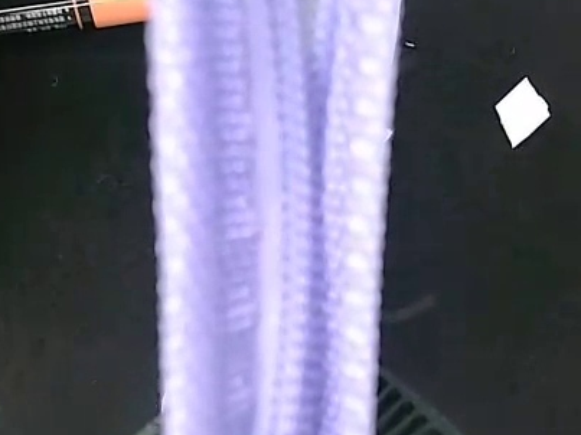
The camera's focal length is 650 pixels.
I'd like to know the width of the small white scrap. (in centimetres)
Approx. 2.2 cm.
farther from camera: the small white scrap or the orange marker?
The small white scrap.
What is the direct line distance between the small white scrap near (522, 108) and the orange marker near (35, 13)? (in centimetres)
Approx. 20.4 cm.
